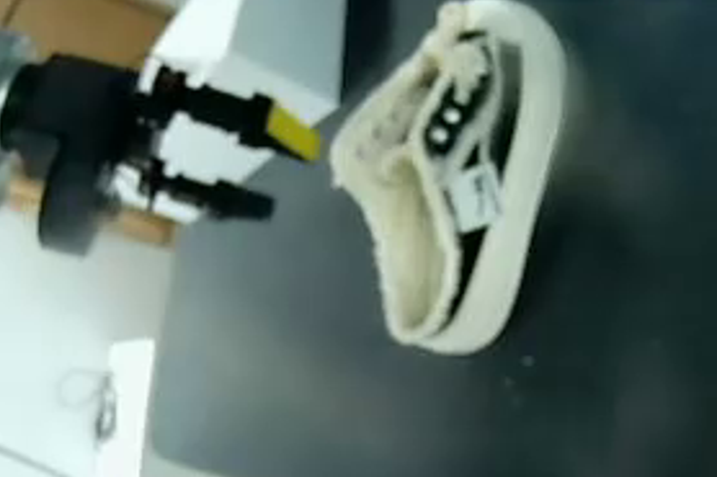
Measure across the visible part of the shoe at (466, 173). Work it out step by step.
Real size ≈ 14.1 cm
Edge pixels: (333, 139), (540, 193)
Apparent size = √((540 - 333)² + (193 - 139)²) = 214 px
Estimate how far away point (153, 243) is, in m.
1.600
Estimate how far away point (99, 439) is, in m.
1.444
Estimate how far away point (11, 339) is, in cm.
131.6
